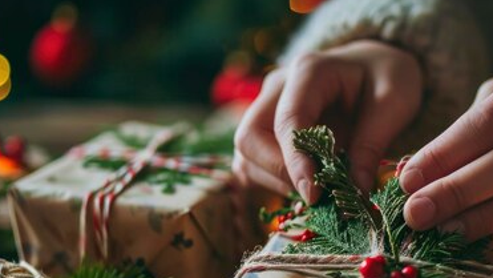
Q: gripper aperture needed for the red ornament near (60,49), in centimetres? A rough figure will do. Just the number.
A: 6
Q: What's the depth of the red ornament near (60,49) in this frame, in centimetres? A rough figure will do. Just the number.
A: 132
